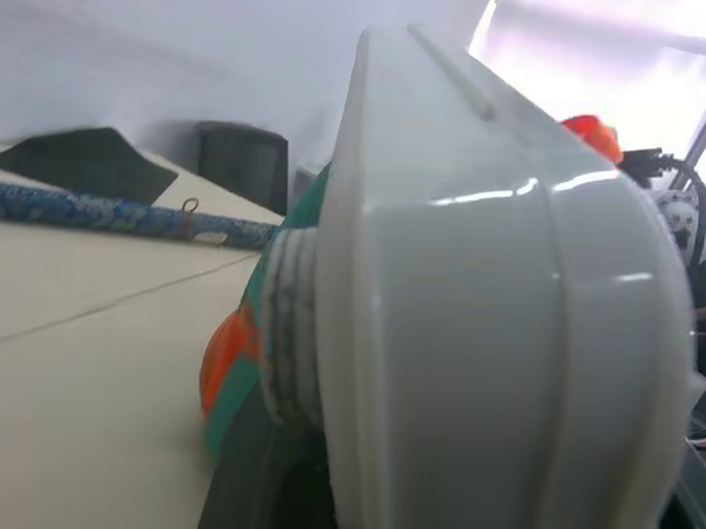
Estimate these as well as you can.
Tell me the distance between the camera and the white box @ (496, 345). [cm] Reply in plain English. The white box @ (496, 345) is at a depth of 5.1cm.
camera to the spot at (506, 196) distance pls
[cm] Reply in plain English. The spot at (506, 196) appears at a camera distance of 5.9cm.
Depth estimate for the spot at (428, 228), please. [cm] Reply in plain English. By my estimate, the spot at (428, 228) is 5.5cm from the camera.
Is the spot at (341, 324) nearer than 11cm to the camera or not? yes
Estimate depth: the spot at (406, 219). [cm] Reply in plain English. Seen from the camera, the spot at (406, 219) lies at a depth of 5.6cm.
